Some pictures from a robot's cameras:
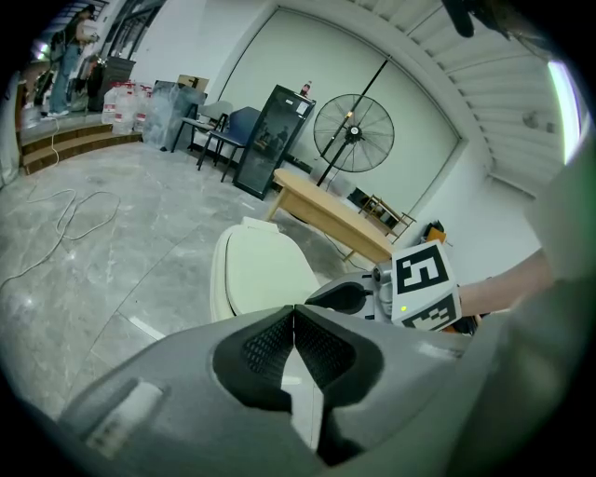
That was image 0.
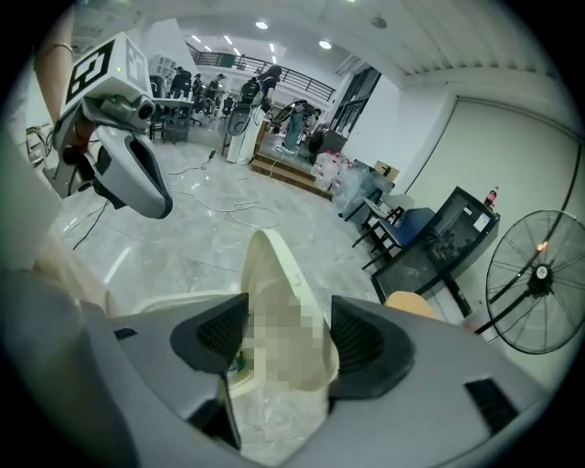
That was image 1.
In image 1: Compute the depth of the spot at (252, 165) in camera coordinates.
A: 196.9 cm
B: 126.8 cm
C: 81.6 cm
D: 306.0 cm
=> A
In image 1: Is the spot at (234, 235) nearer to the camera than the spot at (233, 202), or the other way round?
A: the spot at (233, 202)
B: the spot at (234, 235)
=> B
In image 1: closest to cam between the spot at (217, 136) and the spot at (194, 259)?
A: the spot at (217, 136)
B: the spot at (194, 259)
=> B
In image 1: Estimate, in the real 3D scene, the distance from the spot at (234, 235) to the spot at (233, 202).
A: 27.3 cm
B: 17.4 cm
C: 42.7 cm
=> C
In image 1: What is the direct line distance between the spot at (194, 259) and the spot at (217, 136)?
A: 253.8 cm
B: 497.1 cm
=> A
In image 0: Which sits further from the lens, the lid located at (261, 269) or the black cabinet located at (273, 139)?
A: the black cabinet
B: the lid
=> A
